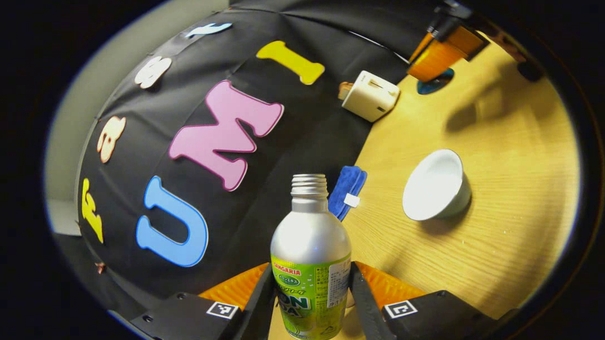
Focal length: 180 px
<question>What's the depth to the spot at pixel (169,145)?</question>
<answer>21.1 inches.</answer>
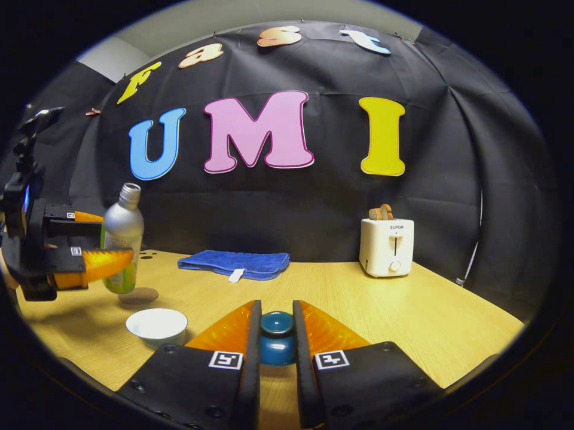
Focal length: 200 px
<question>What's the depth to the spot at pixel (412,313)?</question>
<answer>9.3 inches.</answer>
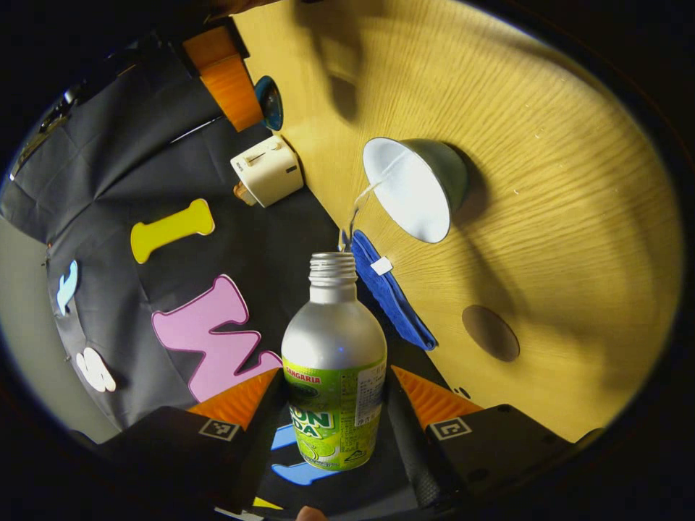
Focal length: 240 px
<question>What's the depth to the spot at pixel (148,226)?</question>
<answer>20.6 inches.</answer>
